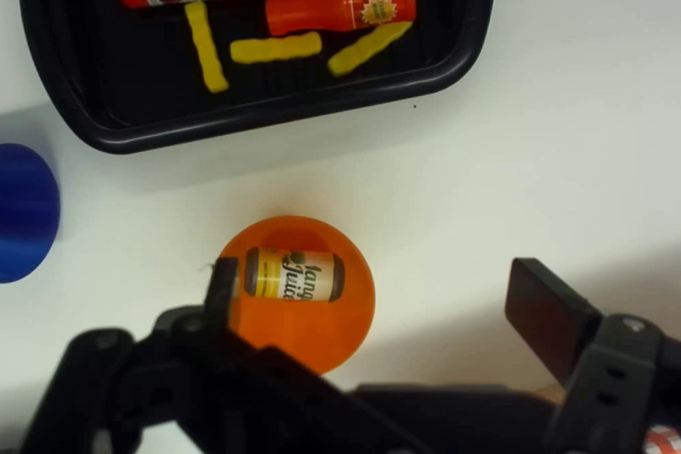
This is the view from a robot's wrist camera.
> Relative to the juice label at pixel (295, 272), is the black tray at pixel (114, 55) on the left or the right in the image?
Left.
> Looking at the gripper camera image, is the juice label at pixel (295, 272) wider than 10 mm?
Yes.
> Hey, in this wrist-cam shot, is the juice label at pixel (295, 272) down or up from the black tray at pixel (114, 55)?
Down.
